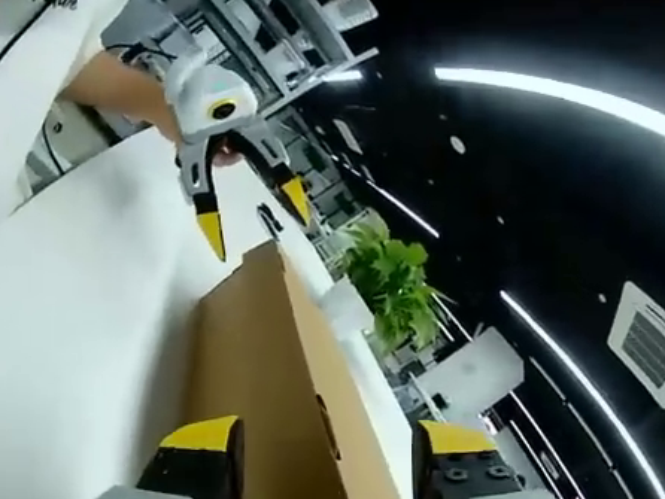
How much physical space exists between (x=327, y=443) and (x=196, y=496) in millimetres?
83

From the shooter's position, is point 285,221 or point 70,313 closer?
point 70,313

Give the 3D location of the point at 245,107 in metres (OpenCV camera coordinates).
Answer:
(-0.080, -0.136, 0.268)

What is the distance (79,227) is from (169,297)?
116mm

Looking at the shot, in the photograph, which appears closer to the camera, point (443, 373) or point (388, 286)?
point (388, 286)

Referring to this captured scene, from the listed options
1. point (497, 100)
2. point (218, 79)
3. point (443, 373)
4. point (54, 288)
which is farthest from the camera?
point (443, 373)

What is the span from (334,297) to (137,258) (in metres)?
0.607

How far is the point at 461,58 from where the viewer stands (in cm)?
216.8

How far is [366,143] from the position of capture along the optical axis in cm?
510.0

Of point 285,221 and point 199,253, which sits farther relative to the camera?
point 285,221

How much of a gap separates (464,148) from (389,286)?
9.287ft

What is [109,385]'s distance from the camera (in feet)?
0.489

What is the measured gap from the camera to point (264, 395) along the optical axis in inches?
6.73

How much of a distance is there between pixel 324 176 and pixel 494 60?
3740 mm

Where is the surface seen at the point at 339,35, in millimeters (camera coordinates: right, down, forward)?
(67, -1580, 1909)

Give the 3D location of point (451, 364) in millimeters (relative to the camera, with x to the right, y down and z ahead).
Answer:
(1994, 1859, 4713)

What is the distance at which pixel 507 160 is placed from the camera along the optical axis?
2.492 metres

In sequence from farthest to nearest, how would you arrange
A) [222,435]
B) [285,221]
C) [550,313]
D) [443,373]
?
[443,373]
[550,313]
[285,221]
[222,435]

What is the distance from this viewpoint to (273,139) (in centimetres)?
31.2

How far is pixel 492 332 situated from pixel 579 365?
2105mm

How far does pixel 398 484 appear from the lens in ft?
1.578

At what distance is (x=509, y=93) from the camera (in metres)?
1.958

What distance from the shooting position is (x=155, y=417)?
0.167 meters
